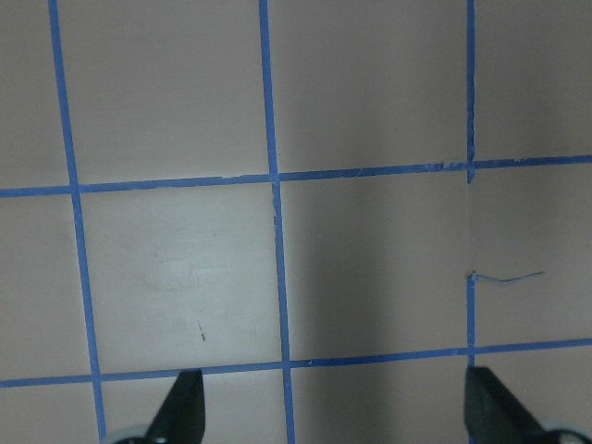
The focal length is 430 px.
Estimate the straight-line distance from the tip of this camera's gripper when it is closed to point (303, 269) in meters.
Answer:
0.377

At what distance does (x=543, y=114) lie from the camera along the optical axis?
1.724ft

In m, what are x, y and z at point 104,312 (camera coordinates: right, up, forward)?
(-0.242, -0.110, 0.534)

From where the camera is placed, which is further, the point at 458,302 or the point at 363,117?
the point at 458,302

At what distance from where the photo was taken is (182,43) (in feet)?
1.634

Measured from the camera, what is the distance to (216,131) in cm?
51.2

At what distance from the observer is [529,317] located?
55.8 cm

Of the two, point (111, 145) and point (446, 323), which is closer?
point (111, 145)

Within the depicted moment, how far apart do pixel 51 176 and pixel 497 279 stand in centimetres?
56.5

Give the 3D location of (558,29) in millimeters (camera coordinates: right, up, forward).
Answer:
(312, 234, 513)

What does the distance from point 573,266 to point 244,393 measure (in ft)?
1.494

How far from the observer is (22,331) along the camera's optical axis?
532mm

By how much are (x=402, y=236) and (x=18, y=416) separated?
54.1cm

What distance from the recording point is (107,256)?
525 millimetres

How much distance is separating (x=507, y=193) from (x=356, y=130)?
206 mm

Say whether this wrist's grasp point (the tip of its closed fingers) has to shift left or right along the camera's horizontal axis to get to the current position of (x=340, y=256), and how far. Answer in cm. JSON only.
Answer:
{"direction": "right", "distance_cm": 4.1}

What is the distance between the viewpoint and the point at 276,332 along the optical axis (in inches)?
21.50

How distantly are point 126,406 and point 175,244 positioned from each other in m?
0.222

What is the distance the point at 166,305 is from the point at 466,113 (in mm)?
438

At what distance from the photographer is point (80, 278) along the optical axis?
20.76 inches

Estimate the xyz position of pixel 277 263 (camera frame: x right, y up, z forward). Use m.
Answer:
(-0.027, -0.049, 0.535)

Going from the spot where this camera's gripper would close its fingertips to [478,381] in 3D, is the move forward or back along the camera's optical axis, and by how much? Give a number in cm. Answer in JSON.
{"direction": "back", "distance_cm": 2.5}

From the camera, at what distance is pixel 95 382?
1.786 ft

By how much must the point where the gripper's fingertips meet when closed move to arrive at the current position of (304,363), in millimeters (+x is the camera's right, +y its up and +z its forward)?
(-4, -123, 392)

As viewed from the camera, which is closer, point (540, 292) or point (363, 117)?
point (363, 117)
